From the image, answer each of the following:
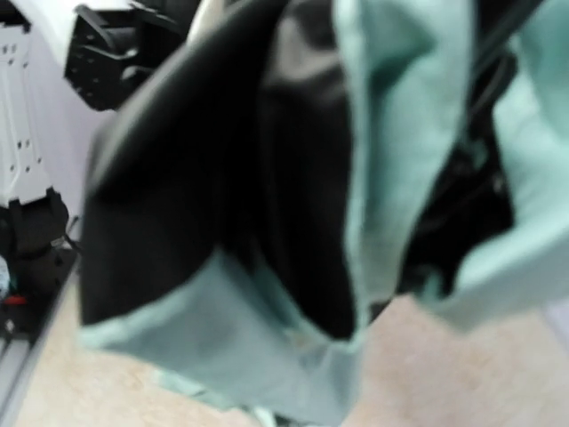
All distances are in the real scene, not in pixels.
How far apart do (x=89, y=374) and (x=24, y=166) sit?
245mm

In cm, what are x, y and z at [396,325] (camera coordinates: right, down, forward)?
(15.6, 14.9, 58.7)

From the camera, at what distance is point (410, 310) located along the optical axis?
61.7 centimetres

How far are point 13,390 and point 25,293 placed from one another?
0.154 metres

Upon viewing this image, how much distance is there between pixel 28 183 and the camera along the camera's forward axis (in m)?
0.484

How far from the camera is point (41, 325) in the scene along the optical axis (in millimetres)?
506

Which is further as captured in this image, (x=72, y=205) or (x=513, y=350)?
(x=72, y=205)

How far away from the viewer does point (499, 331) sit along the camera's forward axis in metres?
0.591

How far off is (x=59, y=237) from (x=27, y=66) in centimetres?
20.5

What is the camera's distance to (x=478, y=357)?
542 mm

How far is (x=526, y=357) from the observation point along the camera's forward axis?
54.6 centimetres

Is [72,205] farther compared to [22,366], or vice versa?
[72,205]

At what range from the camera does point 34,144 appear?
48.8cm

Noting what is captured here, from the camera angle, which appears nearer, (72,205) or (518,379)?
(518,379)

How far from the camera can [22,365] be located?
17.85 inches

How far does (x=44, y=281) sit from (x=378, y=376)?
434mm

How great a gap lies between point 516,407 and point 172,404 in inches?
15.32

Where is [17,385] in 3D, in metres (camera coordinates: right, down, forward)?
(-0.281, 0.183, 0.427)

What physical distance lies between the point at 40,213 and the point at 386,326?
45.7cm

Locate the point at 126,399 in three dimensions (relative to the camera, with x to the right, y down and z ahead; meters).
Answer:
(-0.159, 0.193, 0.437)

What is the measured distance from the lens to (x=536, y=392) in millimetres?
490
